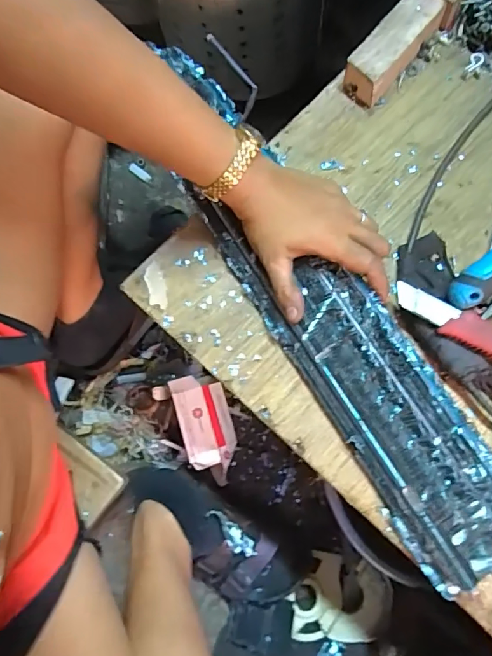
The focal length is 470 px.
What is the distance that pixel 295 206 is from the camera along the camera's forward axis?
36.7cm

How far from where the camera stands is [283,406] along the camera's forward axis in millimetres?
394

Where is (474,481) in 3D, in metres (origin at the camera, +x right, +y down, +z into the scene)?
(0.172, 0.114, 0.339)

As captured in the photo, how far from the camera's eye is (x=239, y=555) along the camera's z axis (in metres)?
0.62

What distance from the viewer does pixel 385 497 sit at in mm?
356

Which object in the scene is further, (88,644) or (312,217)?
(88,644)

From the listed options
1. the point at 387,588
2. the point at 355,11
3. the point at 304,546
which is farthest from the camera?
the point at 355,11

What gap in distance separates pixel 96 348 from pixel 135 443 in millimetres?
142

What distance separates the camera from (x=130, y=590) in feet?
1.71

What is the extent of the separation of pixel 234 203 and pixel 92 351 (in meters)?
0.39

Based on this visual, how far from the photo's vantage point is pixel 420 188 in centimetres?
42.7

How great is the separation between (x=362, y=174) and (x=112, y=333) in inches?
16.19

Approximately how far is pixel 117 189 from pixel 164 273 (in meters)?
0.49

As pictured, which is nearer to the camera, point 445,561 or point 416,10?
point 445,561

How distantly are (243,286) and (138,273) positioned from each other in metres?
0.10

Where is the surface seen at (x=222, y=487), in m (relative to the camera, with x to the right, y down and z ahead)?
(-0.030, 0.229, 0.704)

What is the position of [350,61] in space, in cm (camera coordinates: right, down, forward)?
(10.3, -26.1, 43.1)

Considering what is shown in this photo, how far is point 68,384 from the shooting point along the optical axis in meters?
0.76

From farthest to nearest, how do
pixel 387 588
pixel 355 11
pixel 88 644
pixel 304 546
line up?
pixel 355 11 → pixel 304 546 → pixel 387 588 → pixel 88 644

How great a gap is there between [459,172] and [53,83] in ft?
1.15

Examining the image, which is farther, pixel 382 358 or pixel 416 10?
pixel 416 10

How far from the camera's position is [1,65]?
26.9cm

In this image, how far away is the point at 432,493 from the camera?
341 mm
